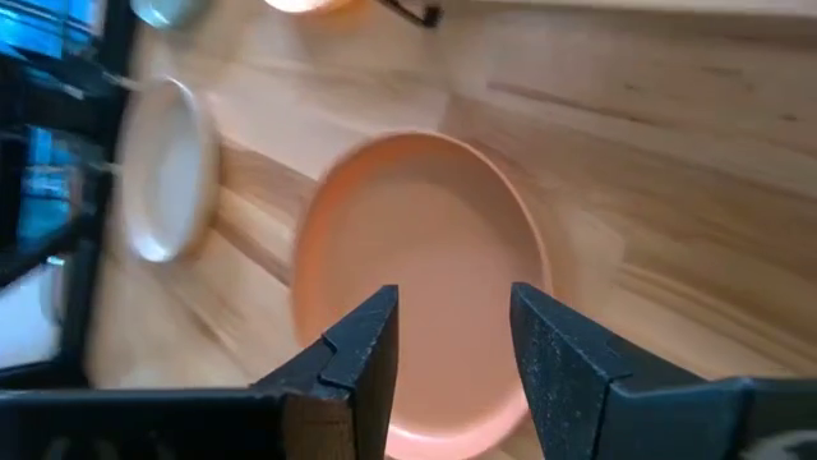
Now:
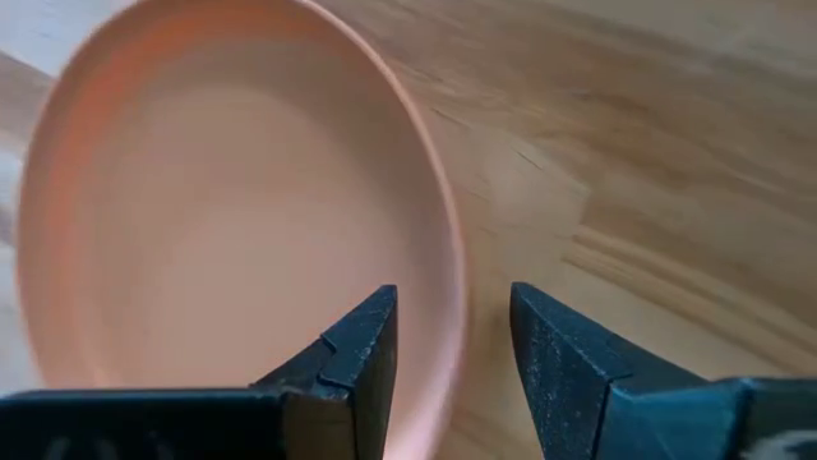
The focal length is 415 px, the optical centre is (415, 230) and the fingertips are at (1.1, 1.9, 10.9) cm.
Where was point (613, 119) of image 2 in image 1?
[637, 199]
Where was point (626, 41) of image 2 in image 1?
[644, 156]
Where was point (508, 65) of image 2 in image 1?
[575, 169]
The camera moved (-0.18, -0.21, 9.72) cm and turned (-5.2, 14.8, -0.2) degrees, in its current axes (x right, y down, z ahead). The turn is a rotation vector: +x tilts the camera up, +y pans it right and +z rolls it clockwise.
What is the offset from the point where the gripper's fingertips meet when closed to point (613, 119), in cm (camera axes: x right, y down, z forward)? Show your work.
In image 1: (637, 199)
Lens distortion: small
With the camera's turn undone = (637, 199) rotated by (5.2, -14.8, 0.2) degrees = (515, 166)
Shift in x = 515 - 613 = -98 px
Pixels from centre = 515 - 415 = 100 px
Depth = (focal length * move right - pixels from centre * move ahead) / shift = (415 * (-0.18) - 100 * 9.72) / (-98) = (-74.7 - 972) / (-98) = -1046.7 / (-98) = 10.7 cm
Right of the camera = (x - centre x) * depth / focal length = (613 - 415) * 10.7 / 415 = 5.1 cm
Down from the camera = (y - centre y) * depth / focal length = (119 - 230) * 10.7 / 415 = -2.9 cm
Offset = (right, down, depth) - fingertips = (5.1, -2.9, 10.7) - (1.1, 1.9, 10.9) = (4.0, -4.8, -0.2) cm
Between the fingers? no
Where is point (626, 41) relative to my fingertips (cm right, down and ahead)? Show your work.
In image 1: (644, 156)
Lens distortion: small
With the camera's turn undone = (644, 156) rotated by (5.2, -14.8, 0.2) degrees = (522, 126)
Shift in x = 522 - 626 = -104 px
Pixels from centre = 522 - 415 = 107 px
Depth = (focal length * move right - pixels from centre * move ahead) / shift = (415 * (-0.18) - 107 * 9.72) / (-104) = (-74.7 - 1040.04) / (-104) = -1114.74 / (-104) = 10.7 cm
Right of the camera = (x - centre x) * depth / focal length = (626 - 415) * 10.7 / 415 = 5.4 cm
Down from the camera = (y - centre y) * depth / focal length = (41 - 230) * 10.7 / 415 = -4.9 cm
Offset = (right, down, depth) - fingertips = (5.4, -4.9, 10.7) - (1.1, 1.9, 10.9) = (4.3, -6.8, -0.2) cm
Between the fingers? no
